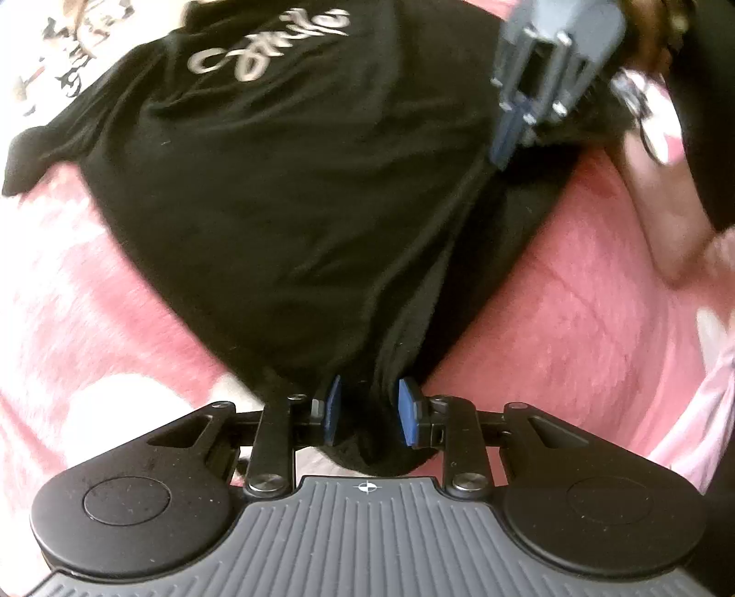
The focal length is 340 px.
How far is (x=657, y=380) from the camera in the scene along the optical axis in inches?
8.10

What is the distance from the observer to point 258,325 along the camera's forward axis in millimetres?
178

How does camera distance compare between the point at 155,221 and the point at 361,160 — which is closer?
the point at 155,221

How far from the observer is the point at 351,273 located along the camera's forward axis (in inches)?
7.64

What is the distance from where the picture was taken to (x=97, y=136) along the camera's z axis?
188mm

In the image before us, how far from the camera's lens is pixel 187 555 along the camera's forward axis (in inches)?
1.49

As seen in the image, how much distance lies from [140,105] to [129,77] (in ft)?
0.151

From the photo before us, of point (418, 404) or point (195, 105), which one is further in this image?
point (195, 105)

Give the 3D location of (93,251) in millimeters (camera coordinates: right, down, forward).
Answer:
(-186, -34, 173)

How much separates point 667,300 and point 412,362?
9.89 inches

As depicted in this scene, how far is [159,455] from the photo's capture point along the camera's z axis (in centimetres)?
6.1

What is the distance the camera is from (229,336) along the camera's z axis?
173 millimetres

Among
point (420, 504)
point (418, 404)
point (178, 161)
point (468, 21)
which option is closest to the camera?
point (420, 504)

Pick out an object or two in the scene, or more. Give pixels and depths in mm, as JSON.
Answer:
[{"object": "pink blanket", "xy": [574, 322], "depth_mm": 208}, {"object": "black T-shirt", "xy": [298, 183], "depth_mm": 204}]

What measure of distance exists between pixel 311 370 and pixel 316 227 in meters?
0.082

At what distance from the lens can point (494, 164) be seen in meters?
0.227

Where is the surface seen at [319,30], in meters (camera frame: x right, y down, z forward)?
(-0.051, -0.266, 0.258)

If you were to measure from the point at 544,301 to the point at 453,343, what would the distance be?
0.074 metres
